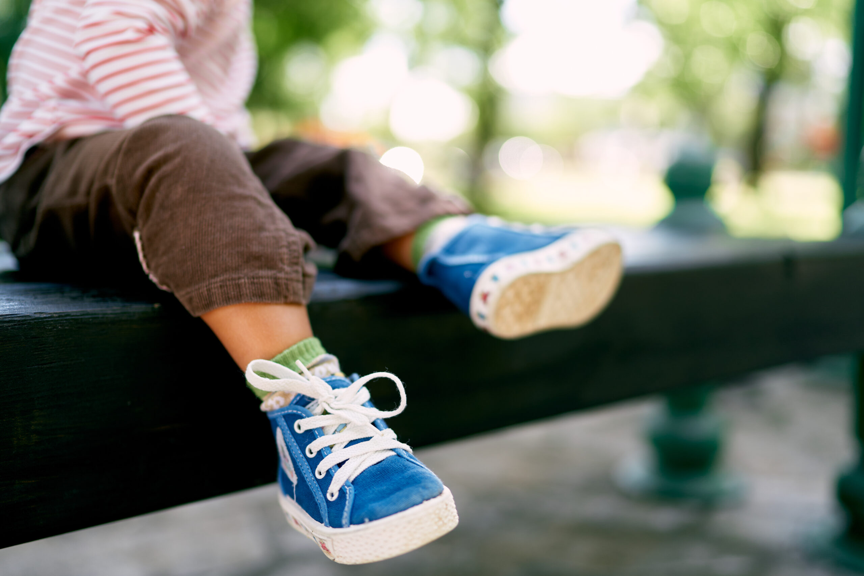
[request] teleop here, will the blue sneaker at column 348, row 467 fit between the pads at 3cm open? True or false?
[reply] False
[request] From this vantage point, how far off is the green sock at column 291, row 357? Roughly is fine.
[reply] 45cm
